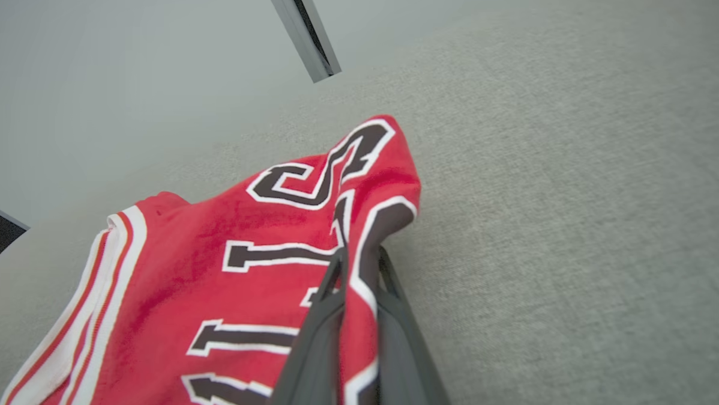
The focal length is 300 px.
Operator: I need to know which of the spot at (640, 263) and the spot at (652, 394) is farther from the camera.
Robot: The spot at (640, 263) is deeper.
Operator: What's the depth to the spot at (473, 277)? Measure in centimetres.
Robot: Maybe 12.6 cm.
Operator: The spot at (640, 263) is how far from the spot at (652, 394)? Measure in centimetres.
Robot: 4.5 cm
Operator: between the spot at (641, 19) and the spot at (431, 244) which is further from camera
Robot: The spot at (641, 19).
Operator: What's the distance from my viewpoint to the spot at (466, 70)? Measure in centimetres.
Robot: I'd estimate 23.7 cm.
Operator: What's the z-distance of the spot at (504, 204) from the camera? Measure in centimetres.
Robot: 14.3 cm, roughly.
